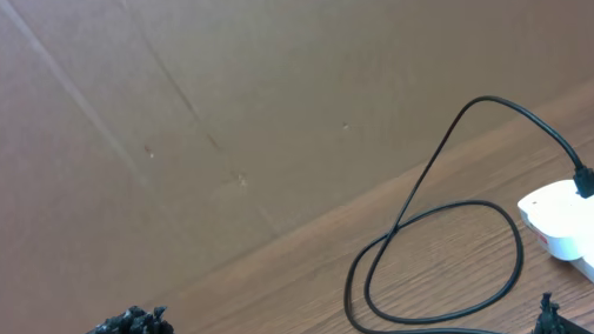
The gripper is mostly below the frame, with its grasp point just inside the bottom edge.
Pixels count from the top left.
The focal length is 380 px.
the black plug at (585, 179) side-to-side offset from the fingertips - Right 17 cm.
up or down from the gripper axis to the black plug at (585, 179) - Down.
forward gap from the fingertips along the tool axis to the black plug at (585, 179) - 19 cm.
